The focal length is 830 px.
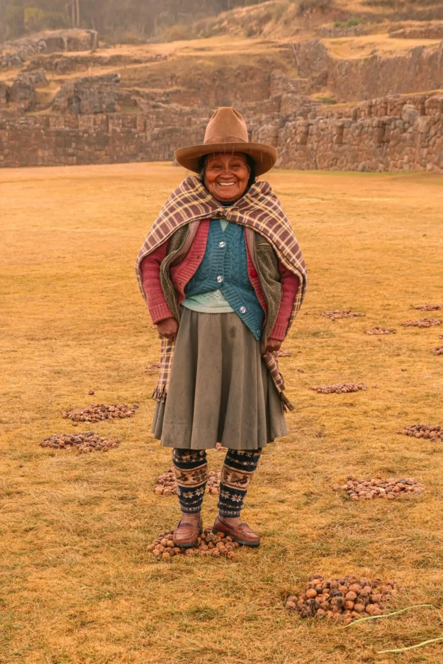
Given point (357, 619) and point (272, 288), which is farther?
point (272, 288)

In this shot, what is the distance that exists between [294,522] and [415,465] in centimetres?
128

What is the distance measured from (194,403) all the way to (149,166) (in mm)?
38014

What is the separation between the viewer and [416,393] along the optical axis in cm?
752

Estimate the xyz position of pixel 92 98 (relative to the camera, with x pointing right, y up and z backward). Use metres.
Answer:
(-8.23, 14.86, -53.12)

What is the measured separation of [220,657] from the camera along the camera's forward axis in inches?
137

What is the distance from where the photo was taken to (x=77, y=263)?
15328mm

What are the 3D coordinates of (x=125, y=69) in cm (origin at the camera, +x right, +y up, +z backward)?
(-747, 2042, -6488)

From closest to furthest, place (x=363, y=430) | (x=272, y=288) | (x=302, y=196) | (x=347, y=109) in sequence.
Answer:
(x=272, y=288) < (x=363, y=430) < (x=302, y=196) < (x=347, y=109)

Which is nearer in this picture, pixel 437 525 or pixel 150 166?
pixel 437 525

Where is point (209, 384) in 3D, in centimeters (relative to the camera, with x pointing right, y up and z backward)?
(-6, -27, -433)

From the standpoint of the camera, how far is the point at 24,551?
4543mm

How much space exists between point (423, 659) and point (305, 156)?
3462 centimetres

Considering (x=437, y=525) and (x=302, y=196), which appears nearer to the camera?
(x=437, y=525)

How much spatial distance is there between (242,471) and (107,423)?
2571mm

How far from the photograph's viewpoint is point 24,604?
395 centimetres

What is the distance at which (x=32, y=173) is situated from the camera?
37969mm

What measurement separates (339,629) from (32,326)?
25.3 feet

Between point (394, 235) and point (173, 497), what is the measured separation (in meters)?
12.9

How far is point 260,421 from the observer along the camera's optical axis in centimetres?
442

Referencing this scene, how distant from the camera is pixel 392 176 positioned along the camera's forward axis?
29453 mm

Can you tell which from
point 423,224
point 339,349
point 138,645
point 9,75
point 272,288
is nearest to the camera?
point 138,645

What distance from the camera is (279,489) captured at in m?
5.43
